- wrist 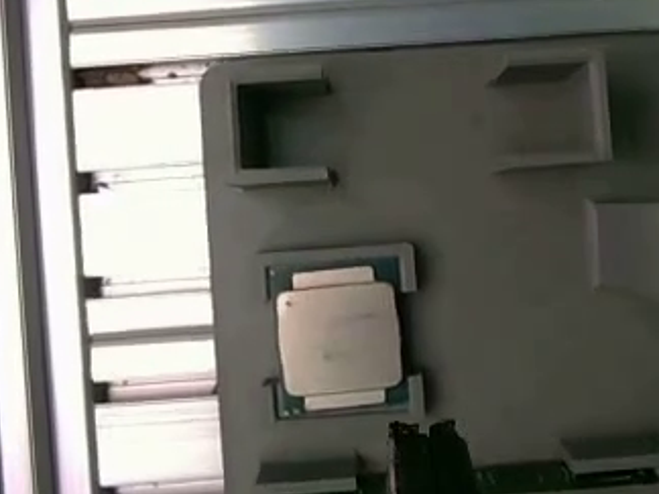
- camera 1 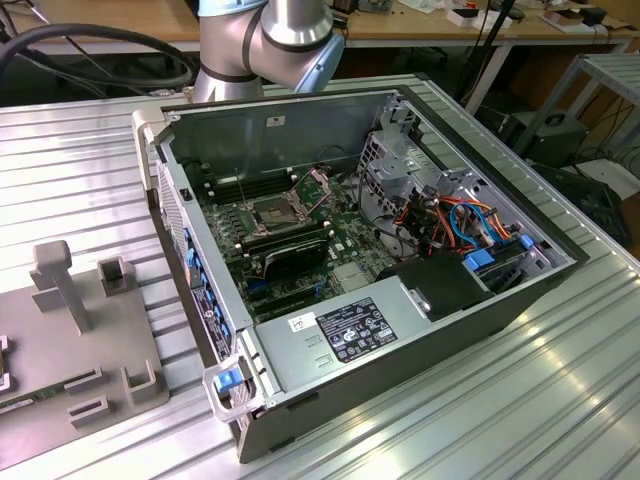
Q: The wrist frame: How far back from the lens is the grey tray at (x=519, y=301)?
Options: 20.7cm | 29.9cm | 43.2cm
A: 29.9cm
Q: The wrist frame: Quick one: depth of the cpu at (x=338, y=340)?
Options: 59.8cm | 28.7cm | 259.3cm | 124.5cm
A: 28.7cm
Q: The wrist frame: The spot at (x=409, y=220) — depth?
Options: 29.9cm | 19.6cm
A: 29.9cm
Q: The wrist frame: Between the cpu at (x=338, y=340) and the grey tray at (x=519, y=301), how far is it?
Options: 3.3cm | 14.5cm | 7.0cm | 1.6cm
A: 7.0cm
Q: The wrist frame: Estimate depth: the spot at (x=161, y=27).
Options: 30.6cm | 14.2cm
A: 30.6cm
